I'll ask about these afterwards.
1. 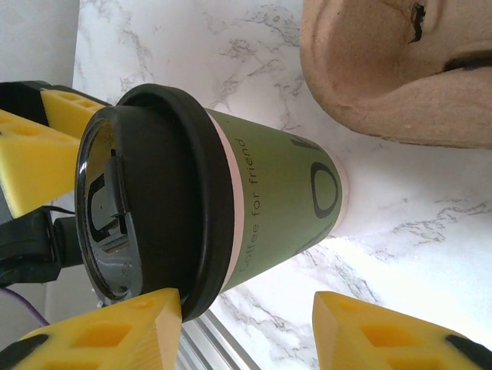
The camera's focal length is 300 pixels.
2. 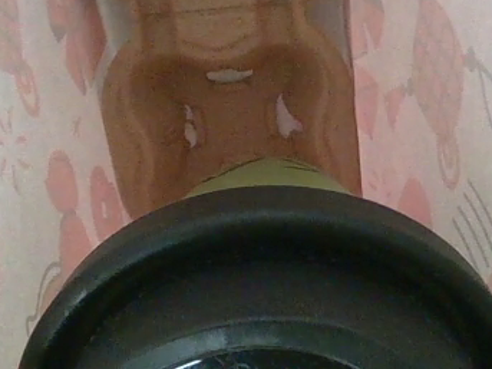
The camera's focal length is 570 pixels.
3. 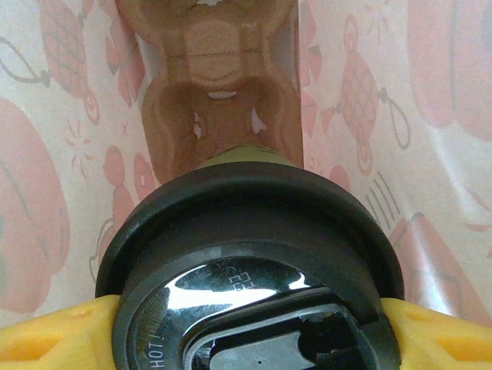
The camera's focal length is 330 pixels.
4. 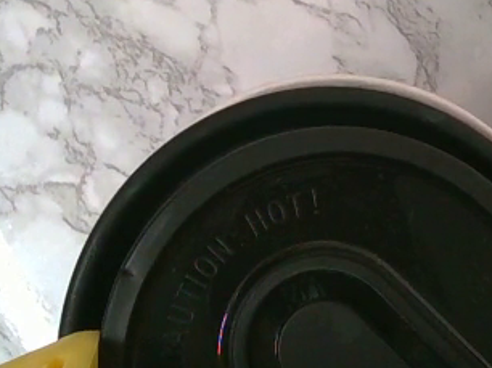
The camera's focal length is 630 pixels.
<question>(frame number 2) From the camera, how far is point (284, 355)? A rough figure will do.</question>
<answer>7cm</answer>
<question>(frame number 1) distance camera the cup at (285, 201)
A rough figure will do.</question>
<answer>11cm</answer>
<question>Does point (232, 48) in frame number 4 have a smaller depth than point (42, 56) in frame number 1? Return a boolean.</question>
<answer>True</answer>
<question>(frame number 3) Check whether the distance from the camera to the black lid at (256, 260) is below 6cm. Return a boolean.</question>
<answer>False</answer>
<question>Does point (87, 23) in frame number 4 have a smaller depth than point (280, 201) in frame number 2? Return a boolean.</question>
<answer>False</answer>
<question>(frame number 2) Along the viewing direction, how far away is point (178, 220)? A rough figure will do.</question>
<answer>8cm</answer>
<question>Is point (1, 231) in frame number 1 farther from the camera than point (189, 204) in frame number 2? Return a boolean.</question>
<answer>True</answer>
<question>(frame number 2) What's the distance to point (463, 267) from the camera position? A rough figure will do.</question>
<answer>8cm</answer>
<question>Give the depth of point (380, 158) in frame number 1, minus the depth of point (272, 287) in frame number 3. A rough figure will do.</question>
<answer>8cm</answer>
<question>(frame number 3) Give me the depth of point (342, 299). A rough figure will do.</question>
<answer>7cm</answer>
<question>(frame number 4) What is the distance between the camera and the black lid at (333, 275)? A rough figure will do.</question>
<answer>9cm</answer>
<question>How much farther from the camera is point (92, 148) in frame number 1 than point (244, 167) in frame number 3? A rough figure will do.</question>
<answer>3cm</answer>
